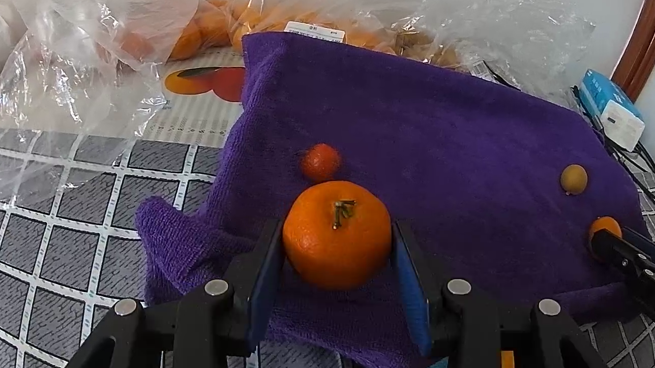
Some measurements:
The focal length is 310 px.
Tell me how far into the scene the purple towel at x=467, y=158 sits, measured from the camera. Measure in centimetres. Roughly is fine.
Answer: Roughly 23 cm
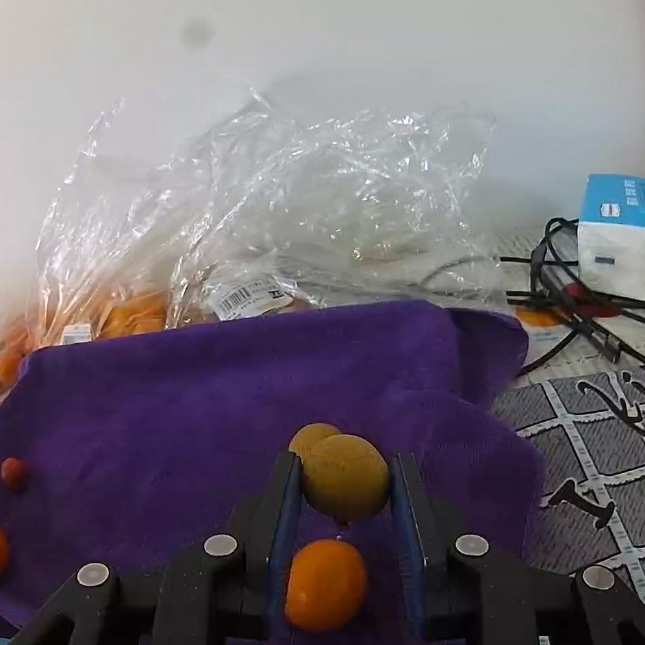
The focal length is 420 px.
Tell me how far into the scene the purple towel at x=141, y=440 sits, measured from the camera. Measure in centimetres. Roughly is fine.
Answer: Roughly 24 cm
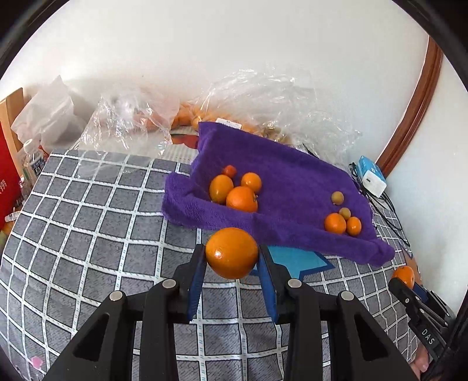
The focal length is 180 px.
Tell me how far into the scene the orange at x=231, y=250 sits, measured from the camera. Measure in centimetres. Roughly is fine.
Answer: Roughly 10 cm
